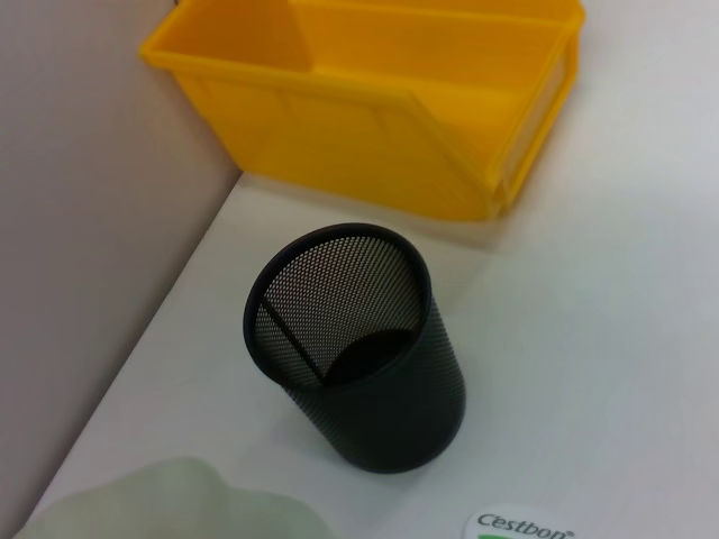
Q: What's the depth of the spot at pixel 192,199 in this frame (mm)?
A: 472mm
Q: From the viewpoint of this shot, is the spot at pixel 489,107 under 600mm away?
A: yes
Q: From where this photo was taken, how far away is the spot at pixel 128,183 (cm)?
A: 42.0cm
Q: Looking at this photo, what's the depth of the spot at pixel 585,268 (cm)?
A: 38.2cm
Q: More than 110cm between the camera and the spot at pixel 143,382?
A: no
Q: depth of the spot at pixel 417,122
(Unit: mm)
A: 340mm
